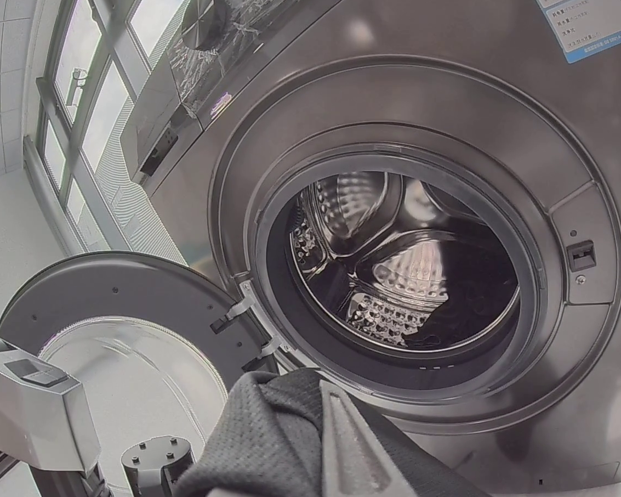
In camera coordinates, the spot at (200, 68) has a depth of 24.2 cm.
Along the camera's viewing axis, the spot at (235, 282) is 41.7 cm out.
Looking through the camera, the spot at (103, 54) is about 137.3 cm away.
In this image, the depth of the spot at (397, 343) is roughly 44.4 cm.
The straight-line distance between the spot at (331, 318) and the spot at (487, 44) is 39.9 cm.
